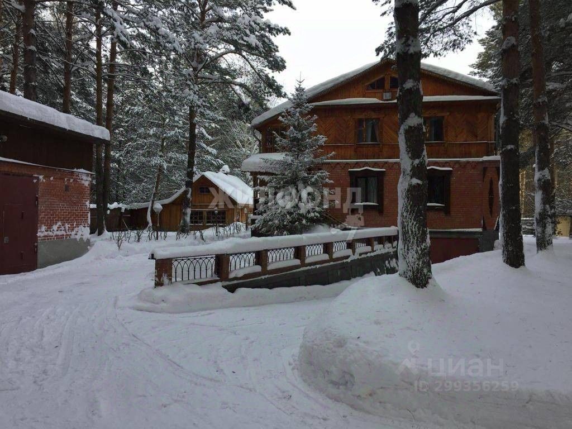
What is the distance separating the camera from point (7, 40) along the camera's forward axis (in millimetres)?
15078

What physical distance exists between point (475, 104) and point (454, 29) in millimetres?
8778

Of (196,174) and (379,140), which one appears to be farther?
(196,174)

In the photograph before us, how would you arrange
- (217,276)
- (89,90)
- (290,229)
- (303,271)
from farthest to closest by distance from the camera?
(89,90) > (290,229) > (303,271) > (217,276)

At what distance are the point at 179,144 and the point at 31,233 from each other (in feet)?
61.6

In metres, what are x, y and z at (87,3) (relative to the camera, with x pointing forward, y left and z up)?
(11.08, 6.59, 7.03)

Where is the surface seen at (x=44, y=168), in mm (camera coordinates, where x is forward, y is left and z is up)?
(9961, 7210, 1362)

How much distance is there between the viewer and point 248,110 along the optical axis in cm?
1956

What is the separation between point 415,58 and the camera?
5184 mm

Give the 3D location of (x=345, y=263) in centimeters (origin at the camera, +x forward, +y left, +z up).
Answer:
(1070, -191, -159)

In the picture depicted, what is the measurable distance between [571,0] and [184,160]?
2372cm

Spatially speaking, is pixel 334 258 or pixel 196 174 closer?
pixel 334 258

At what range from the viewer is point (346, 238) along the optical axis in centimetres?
1088

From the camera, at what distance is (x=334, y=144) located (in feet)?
60.4

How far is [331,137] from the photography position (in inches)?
731

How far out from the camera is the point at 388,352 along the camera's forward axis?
3.53m

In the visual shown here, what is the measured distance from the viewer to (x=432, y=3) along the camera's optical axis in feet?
28.8

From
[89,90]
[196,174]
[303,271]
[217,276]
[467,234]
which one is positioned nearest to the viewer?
[217,276]

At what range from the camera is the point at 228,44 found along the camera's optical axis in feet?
57.3

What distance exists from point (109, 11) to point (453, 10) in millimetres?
9869

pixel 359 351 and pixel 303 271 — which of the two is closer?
pixel 359 351

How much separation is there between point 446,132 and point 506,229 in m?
11.6

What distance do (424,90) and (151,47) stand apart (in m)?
13.9
